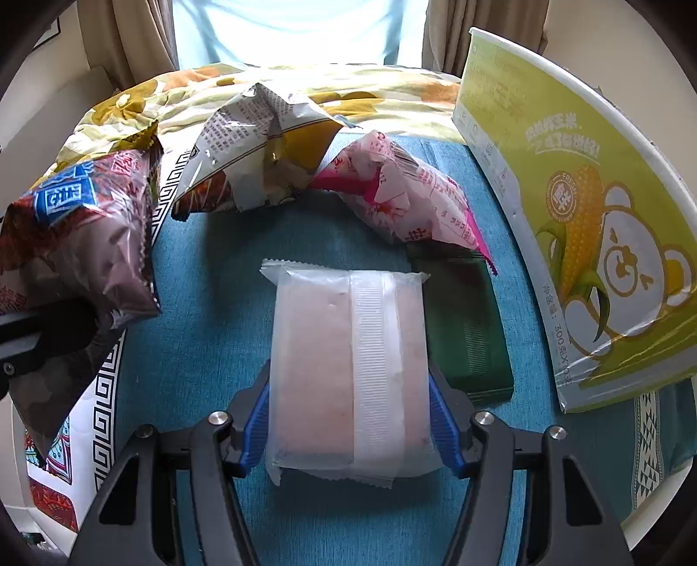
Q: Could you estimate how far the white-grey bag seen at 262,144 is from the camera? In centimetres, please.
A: 11.5 centimetres
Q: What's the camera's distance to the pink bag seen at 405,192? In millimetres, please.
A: 122 millimetres
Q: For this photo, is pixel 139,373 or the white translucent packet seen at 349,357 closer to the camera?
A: the white translucent packet seen at 349,357
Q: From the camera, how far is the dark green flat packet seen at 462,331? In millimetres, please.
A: 127 millimetres
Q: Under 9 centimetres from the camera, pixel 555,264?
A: no
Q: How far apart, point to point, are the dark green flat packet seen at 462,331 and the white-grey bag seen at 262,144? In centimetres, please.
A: 14.0 centimetres
